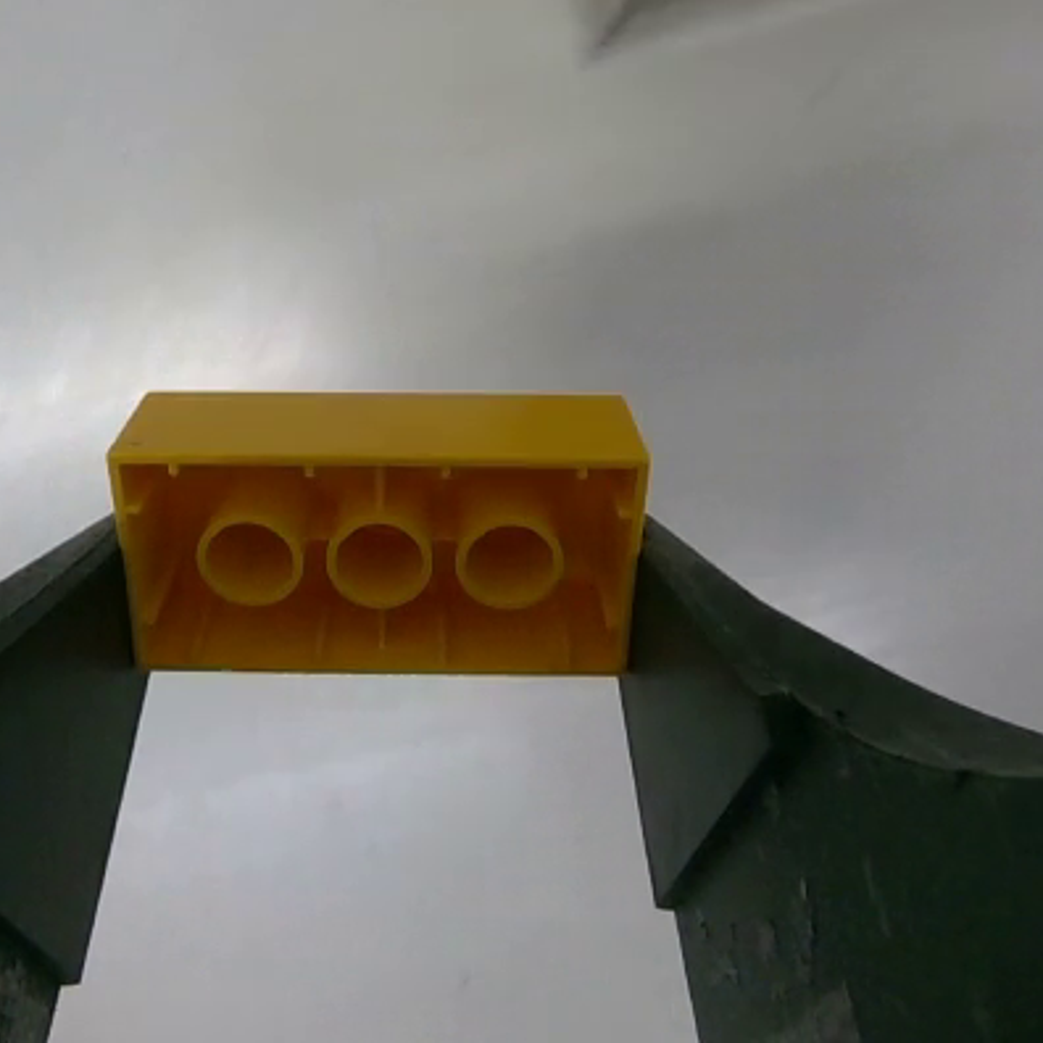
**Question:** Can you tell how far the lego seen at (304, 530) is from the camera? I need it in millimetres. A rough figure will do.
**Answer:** The lego seen at (304, 530) sits 126 mm from the camera.

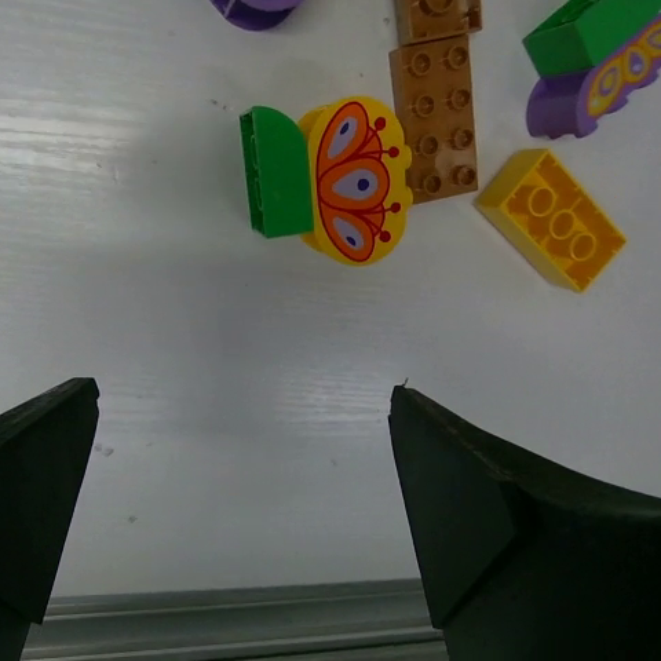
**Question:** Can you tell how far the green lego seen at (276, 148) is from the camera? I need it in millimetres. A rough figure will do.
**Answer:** The green lego seen at (276, 148) sits 196 mm from the camera.

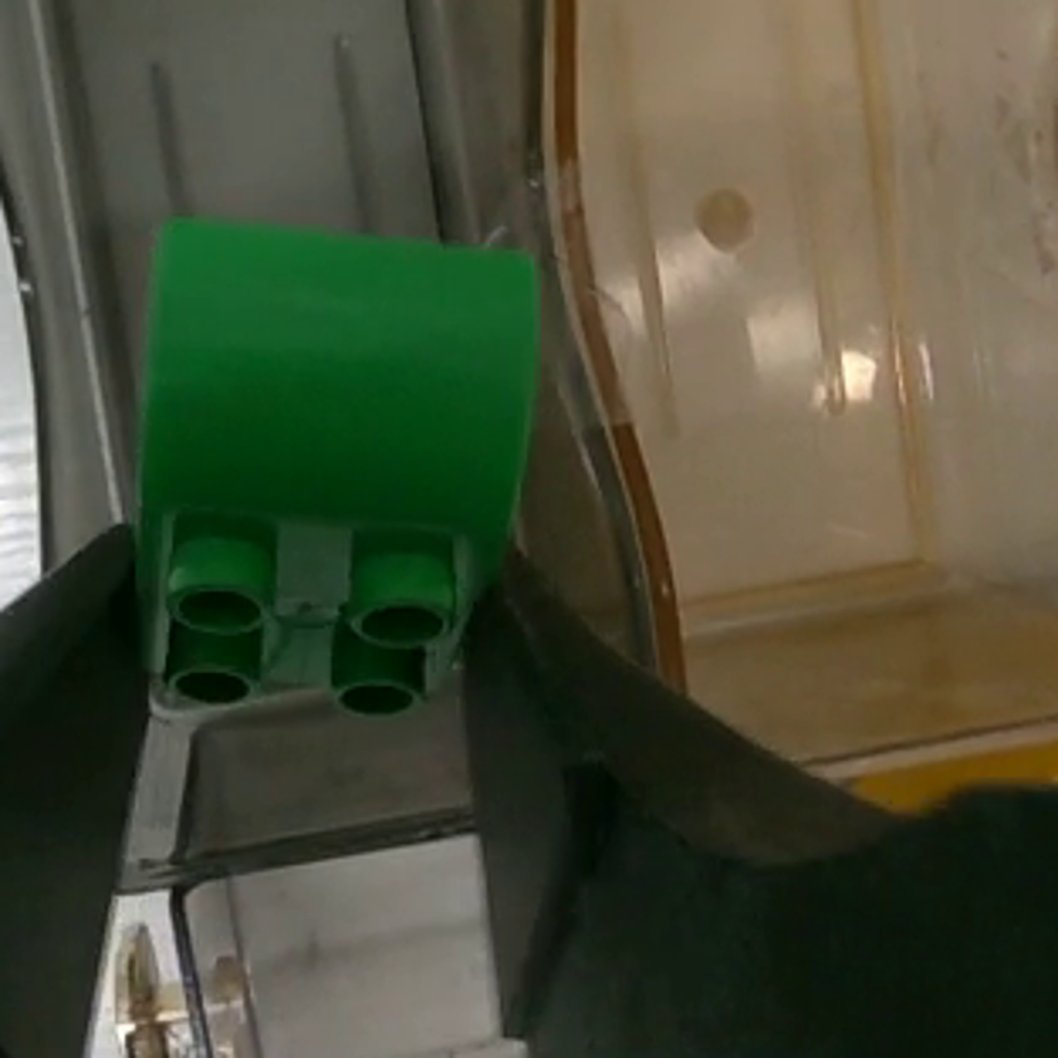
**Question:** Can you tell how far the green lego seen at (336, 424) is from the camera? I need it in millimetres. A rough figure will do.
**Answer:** The green lego seen at (336, 424) sits 118 mm from the camera.

